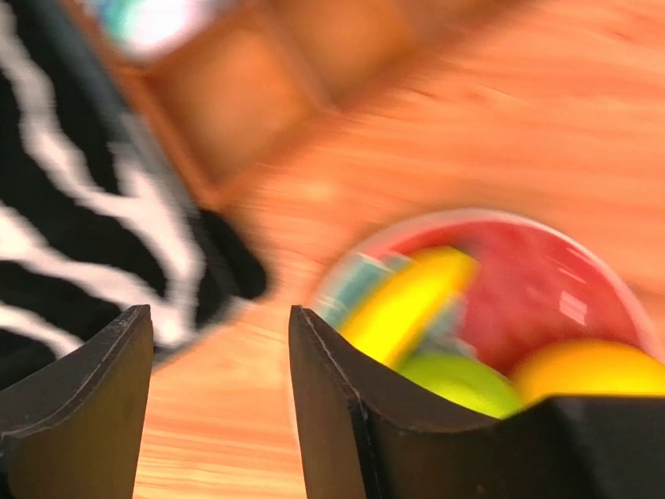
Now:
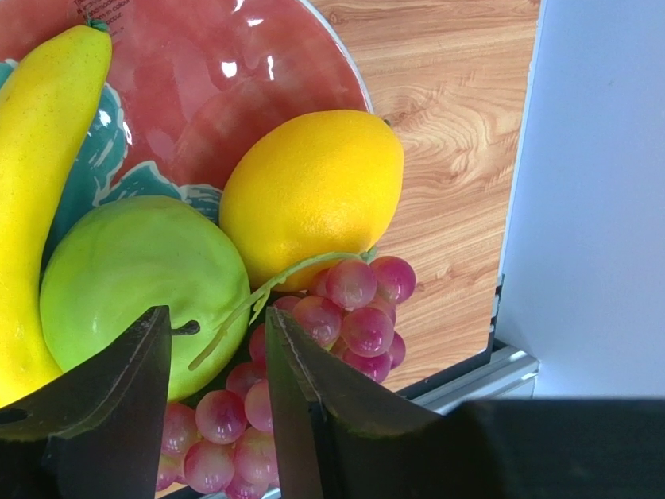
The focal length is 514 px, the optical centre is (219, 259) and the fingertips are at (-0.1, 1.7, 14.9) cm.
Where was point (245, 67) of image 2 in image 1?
[549, 301]
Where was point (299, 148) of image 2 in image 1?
[582, 355]
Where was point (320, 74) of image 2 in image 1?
[609, 319]
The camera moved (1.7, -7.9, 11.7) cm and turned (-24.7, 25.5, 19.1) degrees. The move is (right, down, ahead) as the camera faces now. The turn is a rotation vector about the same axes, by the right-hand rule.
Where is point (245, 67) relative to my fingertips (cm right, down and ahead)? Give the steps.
In image 1: (549, 301)
Lens distortion: small
Corrected for the turn = (549, 301) rotated by (24.7, -25.5, -19.1) degrees = (260, 14)
Parallax in y = 14 - 67 = -53 px
Pixels from centre = 14 - 259 = -245 px
Depth = (focal length * move down - pixels from centre * move ahead) / parallax = (514 * (-7.9) - (-245) * 11.7) / (-53) = (-4060.6 - (-2866.5)) / (-53) = -1194.1 / (-53) = 22.5 cm
Right of the camera = (x - centre x) * depth / focal length = (245 - 219) * 22.5 / 514 = 1.1 cm
Down from the camera = (y - centre y) * depth / focal length = (67 - 259) * 22.5 / 514 = -8.4 cm
Offset = (right, down, depth) - fingertips = (1.1, -8.4, 22.5) - (-0.1, 1.7, 14.9) = (1.2, -10.1, 7.6) cm
Between the fingers? no
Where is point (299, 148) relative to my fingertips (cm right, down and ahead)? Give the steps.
In image 1: (582, 355)
Lens distortion: small
Corrected for the turn = (582, 355) rotated by (24.7, -25.5, -19.1) degrees = (292, 58)
Parallax in y = 58 - 148 = -90 px
Pixels from centre = 58 - 259 = -201 px
Depth = (focal length * move down - pixels from centre * move ahead) / parallax = (514 * (-7.9) - (-201) * 11.7) / (-90) = (-4060.6 - (-2351.7)) / (-90) = -1708.9 / (-90) = 19.0 cm
Right of the camera = (x - centre x) * depth / focal length = (299 - 219) * 19.0 / 514 = 3.0 cm
Down from the camera = (y - centre y) * depth / focal length = (148 - 259) * 19.0 / 514 = -4.1 cm
Offset = (right, down, depth) - fingertips = (3.0, -4.1, 19.0) - (-0.1, 1.7, 14.9) = (3.1, -5.8, 4.1) cm
Between the fingers? no
